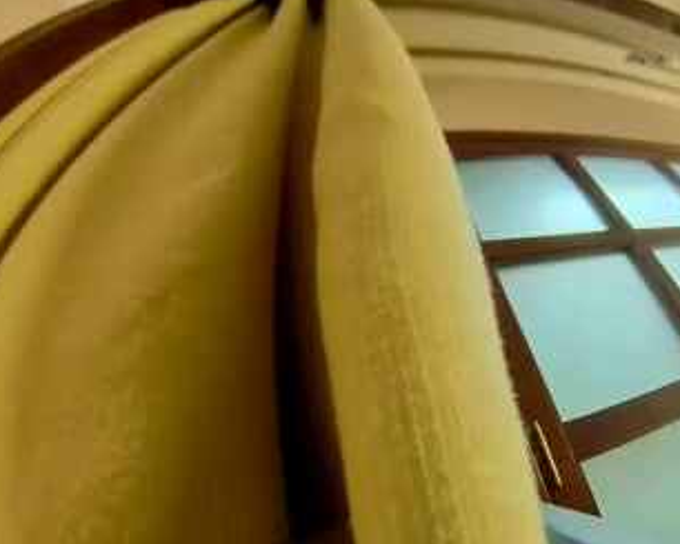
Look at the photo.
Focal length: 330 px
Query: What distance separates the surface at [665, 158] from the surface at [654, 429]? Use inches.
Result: Looks like 29.1 in.
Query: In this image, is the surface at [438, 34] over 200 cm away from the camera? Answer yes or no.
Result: no
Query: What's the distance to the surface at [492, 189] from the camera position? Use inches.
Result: About 20.6 in from the camera.
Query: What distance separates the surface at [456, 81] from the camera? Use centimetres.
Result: Roughly 84.9 cm from the viewpoint.
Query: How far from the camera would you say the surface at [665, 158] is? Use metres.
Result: Approximately 0.562 m.
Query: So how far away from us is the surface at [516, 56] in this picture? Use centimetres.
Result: Approximately 81.4 cm.
